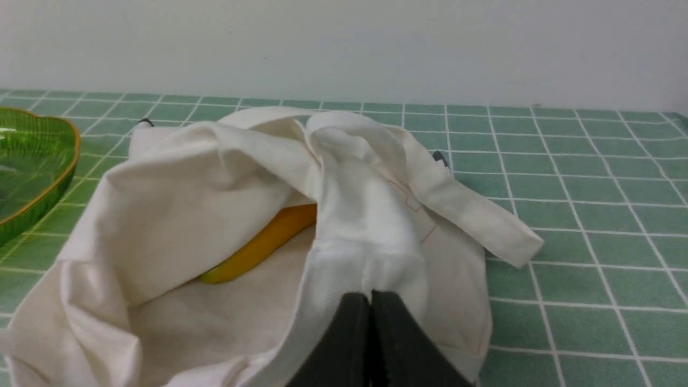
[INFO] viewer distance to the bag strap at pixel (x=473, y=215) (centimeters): 35
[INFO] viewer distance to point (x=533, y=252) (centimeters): 35
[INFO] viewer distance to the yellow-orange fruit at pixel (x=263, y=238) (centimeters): 35
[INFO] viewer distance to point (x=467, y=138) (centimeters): 54
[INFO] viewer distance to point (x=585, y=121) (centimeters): 57
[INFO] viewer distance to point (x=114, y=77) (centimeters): 61
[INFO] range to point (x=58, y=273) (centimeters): 27
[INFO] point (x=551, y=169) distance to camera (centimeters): 49
